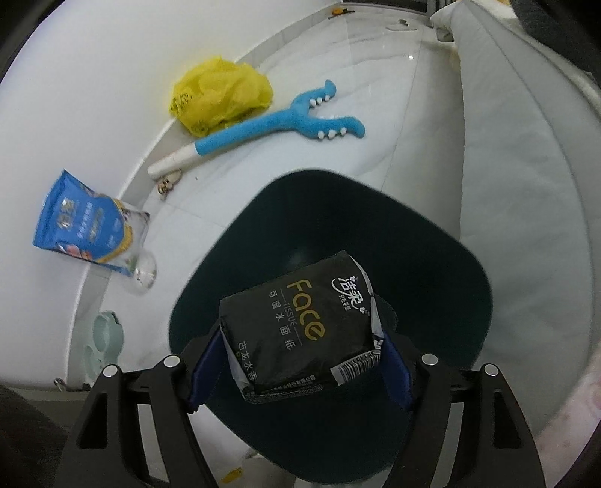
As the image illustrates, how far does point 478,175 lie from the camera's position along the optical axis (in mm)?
202

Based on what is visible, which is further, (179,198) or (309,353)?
(179,198)

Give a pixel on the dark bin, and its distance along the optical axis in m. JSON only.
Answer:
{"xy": [451, 263], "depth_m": 0.160}

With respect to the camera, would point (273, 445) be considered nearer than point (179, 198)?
Yes

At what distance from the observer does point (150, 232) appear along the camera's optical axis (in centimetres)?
60.2

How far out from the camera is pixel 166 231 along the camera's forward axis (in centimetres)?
58.3

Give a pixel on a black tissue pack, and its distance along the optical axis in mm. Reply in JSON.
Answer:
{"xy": [301, 323], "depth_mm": 93}

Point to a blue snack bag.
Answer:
(83,225)

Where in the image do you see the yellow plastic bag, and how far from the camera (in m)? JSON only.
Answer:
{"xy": [222, 94], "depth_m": 0.541}

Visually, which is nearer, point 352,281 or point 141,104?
point 352,281

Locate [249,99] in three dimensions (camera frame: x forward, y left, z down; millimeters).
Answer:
(571, 153, -461)

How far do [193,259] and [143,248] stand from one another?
21.8cm

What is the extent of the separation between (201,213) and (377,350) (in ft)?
1.924

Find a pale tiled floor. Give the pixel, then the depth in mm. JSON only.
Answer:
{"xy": [379, 124], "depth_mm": 541}

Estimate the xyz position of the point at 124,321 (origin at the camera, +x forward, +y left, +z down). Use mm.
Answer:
(531, 534, 210)

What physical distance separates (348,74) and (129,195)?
88.0 centimetres

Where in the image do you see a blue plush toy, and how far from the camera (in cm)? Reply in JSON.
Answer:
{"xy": [278, 124], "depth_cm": 57.0}

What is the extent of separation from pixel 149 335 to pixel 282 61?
3.861ft

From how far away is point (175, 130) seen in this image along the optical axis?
0.635 m

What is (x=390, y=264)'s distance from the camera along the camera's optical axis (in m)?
0.250

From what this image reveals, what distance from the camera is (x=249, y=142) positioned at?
24.28 inches

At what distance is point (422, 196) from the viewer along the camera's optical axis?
17.82 inches

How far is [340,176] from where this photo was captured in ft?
0.597
